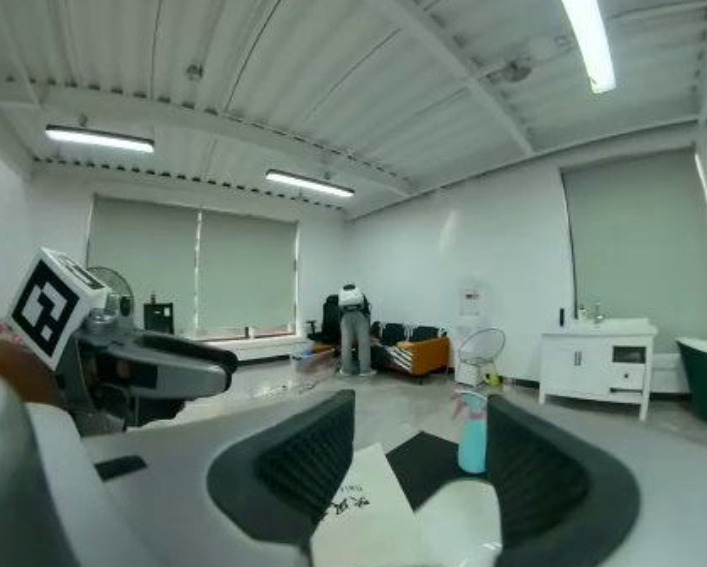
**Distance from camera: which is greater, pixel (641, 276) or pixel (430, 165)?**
pixel (430, 165)

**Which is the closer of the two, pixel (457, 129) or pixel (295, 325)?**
pixel (457, 129)

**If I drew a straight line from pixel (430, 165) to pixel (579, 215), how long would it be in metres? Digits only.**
1.94

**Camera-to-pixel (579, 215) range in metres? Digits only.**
1.98

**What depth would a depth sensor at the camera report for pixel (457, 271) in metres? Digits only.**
3.15

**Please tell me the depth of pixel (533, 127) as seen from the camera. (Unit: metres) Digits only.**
1.93

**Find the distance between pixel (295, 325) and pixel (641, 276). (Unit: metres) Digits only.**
5.14

